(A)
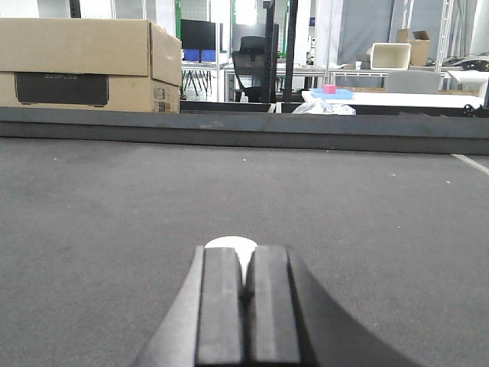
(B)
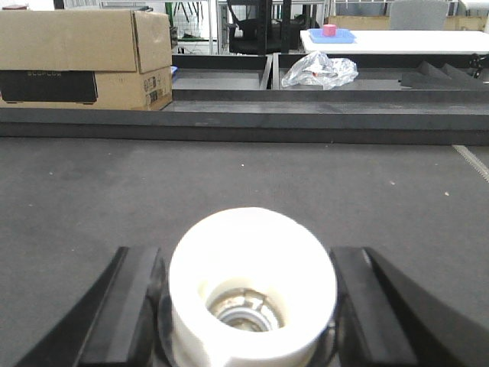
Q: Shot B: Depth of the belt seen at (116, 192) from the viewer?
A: The camera depth at the belt seen at (116, 192) is 72.8 cm.
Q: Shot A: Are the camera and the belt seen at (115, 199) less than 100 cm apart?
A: yes
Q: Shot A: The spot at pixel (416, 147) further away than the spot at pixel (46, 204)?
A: yes
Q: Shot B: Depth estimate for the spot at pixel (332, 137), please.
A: Relative to the camera, the spot at pixel (332, 137) sits at a depth of 88.9 cm.
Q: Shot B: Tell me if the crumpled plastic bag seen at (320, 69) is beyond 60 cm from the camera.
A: yes
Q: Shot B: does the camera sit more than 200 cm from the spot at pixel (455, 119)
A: no
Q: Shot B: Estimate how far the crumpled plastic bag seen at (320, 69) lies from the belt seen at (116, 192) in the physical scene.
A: Straight-line distance, the belt seen at (116, 192) to the crumpled plastic bag seen at (320, 69): 104.9 cm.
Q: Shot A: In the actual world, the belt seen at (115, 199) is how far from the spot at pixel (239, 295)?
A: A straight line from the belt seen at (115, 199) to the spot at pixel (239, 295) would be 55.6 cm long.
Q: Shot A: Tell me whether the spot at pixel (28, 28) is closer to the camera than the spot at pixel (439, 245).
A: no
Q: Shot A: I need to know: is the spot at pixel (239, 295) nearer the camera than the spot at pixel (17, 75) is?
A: yes
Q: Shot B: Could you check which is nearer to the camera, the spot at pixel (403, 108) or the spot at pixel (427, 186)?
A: Of the spot at pixel (403, 108) and the spot at pixel (427, 186), the one in front from the camera's view is the spot at pixel (427, 186).
